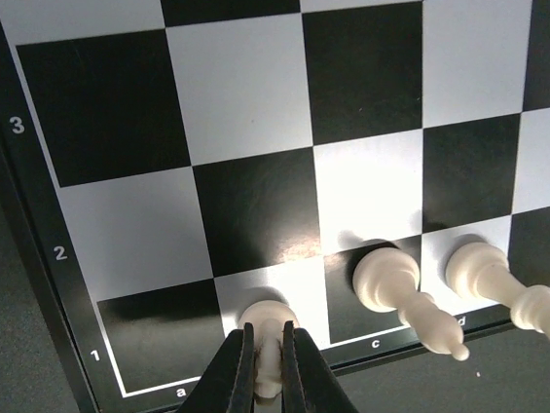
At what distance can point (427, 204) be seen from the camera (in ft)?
0.37

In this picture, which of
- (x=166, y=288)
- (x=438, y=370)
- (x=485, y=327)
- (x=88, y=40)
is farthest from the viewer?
(x=438, y=370)

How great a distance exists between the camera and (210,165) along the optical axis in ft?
0.31

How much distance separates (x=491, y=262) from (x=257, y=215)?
0.07m

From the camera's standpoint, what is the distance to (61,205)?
0.09 m

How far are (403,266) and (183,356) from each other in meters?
0.07

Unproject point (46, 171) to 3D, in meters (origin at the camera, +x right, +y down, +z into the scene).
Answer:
(-0.054, -0.008, 0.088)

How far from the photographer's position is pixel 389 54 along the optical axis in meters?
0.10

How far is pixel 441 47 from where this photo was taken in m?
0.10

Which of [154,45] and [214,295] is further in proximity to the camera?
[214,295]

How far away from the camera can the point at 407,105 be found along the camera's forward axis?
0.337 feet

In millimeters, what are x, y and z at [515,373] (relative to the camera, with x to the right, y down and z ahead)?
(108, 75, 169)

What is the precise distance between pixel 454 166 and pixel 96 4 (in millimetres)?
100

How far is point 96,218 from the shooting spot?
3.67 inches

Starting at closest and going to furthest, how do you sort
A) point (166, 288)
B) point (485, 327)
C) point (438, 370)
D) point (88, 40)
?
point (88, 40), point (166, 288), point (485, 327), point (438, 370)

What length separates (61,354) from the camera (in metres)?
0.10

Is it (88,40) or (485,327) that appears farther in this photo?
(485,327)

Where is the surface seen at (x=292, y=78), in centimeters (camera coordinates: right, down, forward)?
(0.4, -3.1, 9.4)

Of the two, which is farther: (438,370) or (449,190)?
(438,370)

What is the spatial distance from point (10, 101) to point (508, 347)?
197 millimetres

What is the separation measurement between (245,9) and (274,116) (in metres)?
0.03

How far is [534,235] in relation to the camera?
0.13m

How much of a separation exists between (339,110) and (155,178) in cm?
5.0
